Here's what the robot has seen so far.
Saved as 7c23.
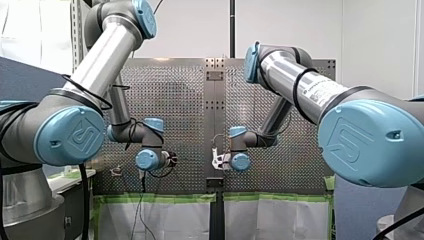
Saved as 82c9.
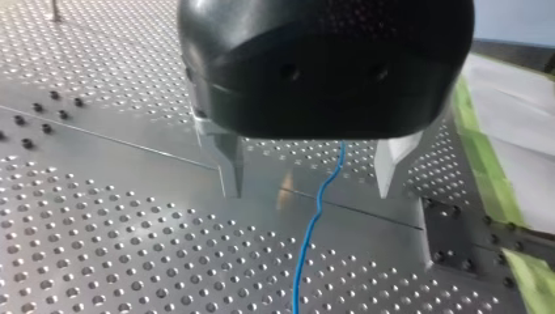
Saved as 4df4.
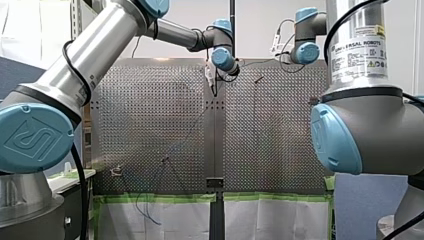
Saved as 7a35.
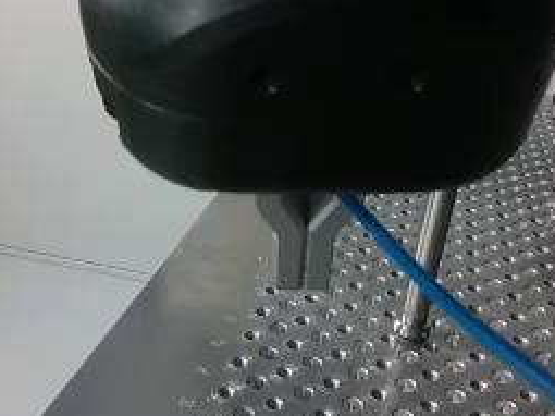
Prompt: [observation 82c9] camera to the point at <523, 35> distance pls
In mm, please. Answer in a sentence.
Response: The camera sees the point at <523, 35> at a depth of 988 millimetres.

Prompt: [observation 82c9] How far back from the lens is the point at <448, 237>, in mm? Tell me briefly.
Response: The point at <448, 237> is at a depth of 426 millimetres.

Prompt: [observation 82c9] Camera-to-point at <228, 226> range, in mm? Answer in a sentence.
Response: The camera sees the point at <228, 226> at a depth of 375 millimetres.

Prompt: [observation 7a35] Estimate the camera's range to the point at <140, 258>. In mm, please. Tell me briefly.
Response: The depth of the point at <140, 258> is 1497 millimetres.

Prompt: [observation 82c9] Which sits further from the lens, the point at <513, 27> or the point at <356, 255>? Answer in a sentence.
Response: Between the point at <356, 255> and the point at <513, 27>, the more distant from the lens is the point at <513, 27>.

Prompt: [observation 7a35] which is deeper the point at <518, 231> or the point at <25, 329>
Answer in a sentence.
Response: As for the point at <518, 231> and the point at <25, 329>, the farther away is the point at <25, 329>.

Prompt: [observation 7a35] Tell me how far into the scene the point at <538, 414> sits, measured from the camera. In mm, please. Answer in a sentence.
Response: The distance between the lens and the point at <538, 414> is 269 millimetres.

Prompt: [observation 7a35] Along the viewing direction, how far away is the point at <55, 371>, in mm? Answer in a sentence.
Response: Along the camera's viewing axis, the point at <55, 371> is 1232 millimetres out.

